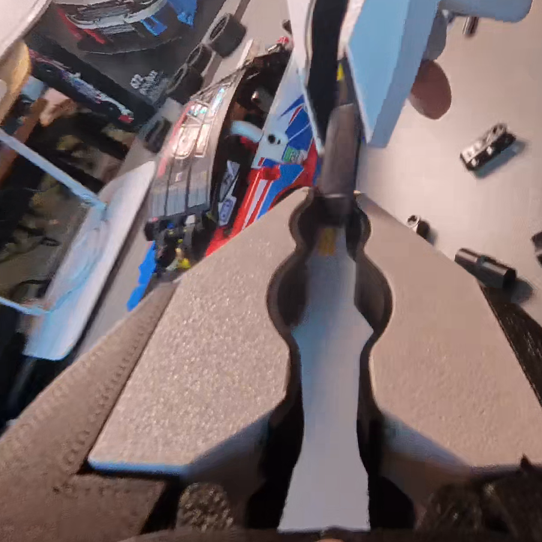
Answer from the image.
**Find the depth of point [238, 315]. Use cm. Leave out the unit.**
9.1

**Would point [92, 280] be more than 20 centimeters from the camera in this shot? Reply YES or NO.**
YES

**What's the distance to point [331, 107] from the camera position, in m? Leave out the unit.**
0.134

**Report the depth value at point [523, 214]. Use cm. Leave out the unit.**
17.3

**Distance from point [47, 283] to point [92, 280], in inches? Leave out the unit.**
6.3

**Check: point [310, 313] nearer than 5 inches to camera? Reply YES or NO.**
NO

